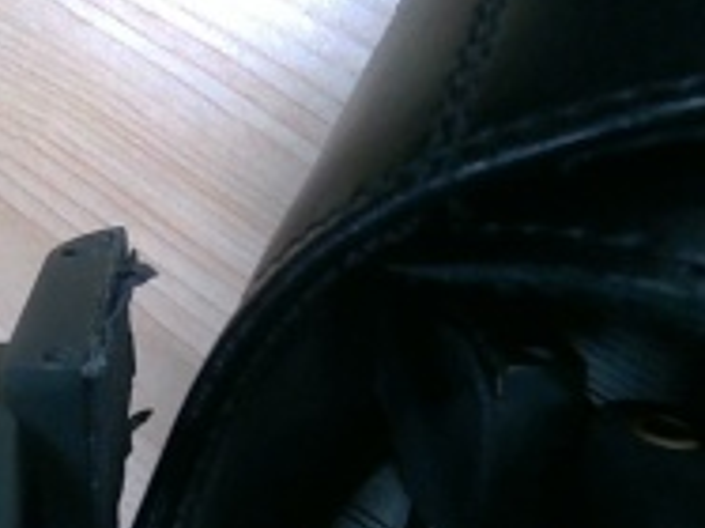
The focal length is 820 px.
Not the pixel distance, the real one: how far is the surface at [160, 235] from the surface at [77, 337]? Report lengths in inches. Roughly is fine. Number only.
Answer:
3
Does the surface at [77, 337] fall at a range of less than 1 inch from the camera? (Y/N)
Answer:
N
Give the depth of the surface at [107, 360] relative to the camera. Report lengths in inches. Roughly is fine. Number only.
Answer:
3
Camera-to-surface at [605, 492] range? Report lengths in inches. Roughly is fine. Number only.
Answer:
3
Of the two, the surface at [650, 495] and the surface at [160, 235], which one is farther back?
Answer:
surface at [160, 235]
